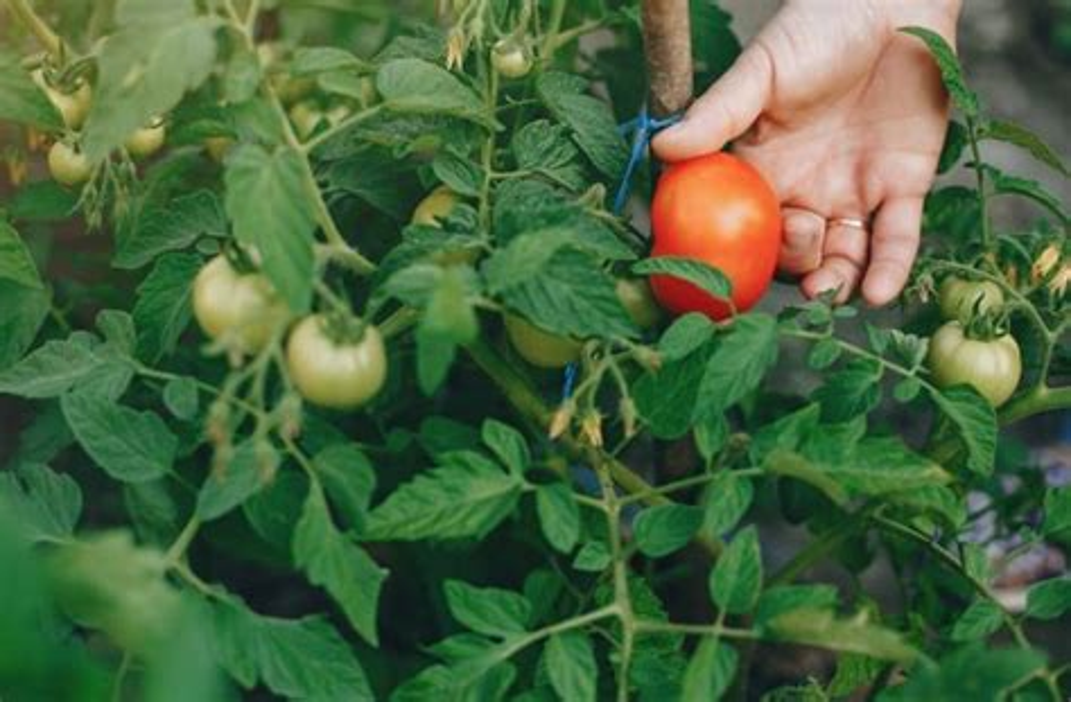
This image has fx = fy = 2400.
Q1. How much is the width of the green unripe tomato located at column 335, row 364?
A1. 47 mm.

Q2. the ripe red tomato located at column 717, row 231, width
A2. 68 mm.

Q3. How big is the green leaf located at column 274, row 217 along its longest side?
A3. 78 mm.

